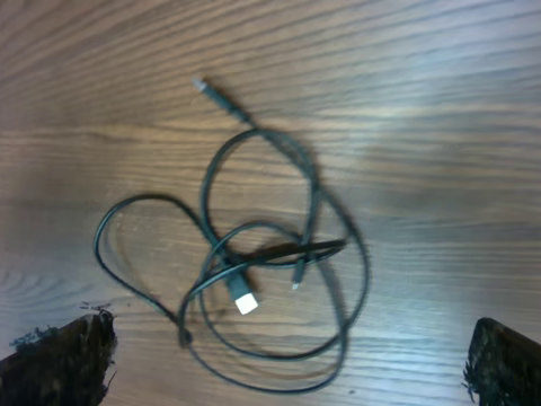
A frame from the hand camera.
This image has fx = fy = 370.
Looking through the camera, pixel (16,235) is about 43.9 centimeters away.
Looking at pixel (213,162) and pixel (461,337), the camera sits closer to pixel (461,337).
The segment joining pixel (475,252) and pixel (74,62) has a length of 36.0 centimeters.
